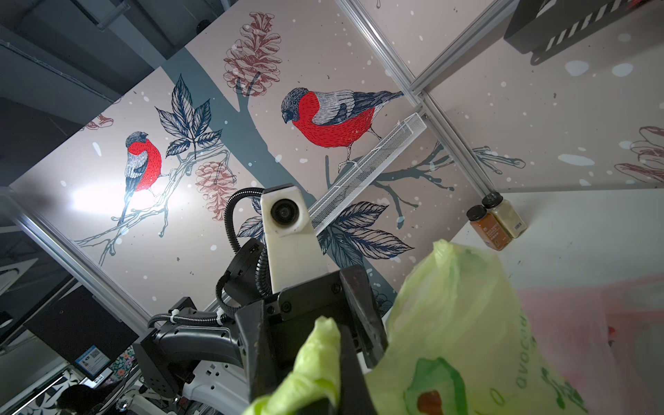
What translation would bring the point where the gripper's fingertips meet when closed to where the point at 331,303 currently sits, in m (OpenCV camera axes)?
(-0.002, 0.023, 0.092)

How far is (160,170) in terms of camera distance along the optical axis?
0.663 m

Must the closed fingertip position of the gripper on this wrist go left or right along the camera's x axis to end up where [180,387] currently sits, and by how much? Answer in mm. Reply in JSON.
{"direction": "left", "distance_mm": 245}

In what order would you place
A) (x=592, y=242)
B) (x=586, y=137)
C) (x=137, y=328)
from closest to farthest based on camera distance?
(x=592, y=242) → (x=586, y=137) → (x=137, y=328)

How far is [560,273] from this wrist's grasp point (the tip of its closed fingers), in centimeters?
54.1

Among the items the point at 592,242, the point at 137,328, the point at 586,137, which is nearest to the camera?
the point at 592,242

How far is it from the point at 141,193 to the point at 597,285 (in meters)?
1.021

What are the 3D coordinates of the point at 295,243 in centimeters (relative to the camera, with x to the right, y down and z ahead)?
(-3.1, 3.0, 19.3)

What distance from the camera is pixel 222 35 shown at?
677 mm

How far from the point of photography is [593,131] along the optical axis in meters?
0.486

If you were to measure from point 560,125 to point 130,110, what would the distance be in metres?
1.088

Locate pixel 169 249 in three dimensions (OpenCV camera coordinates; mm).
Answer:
(-471, 118, 669)

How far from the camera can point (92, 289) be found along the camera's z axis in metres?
0.616

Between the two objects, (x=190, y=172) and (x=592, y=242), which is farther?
(x=190, y=172)

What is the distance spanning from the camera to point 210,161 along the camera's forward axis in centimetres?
68.5

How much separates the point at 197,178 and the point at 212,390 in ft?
1.661

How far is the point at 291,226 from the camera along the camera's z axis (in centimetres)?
18.7

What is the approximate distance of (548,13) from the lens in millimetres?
284

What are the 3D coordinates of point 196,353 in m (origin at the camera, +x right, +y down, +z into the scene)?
(-0.198, 0.200, 0.336)

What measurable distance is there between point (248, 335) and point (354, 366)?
10.2cm

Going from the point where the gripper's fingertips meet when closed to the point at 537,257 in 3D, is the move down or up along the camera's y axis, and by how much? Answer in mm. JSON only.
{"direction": "down", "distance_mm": 52}

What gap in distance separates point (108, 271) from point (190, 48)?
625mm

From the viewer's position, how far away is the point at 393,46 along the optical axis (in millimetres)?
724

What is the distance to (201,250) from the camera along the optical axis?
26.92 inches

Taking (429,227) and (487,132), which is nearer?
(487,132)

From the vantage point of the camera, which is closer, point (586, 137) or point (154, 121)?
point (586, 137)

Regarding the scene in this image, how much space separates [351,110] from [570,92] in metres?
0.511
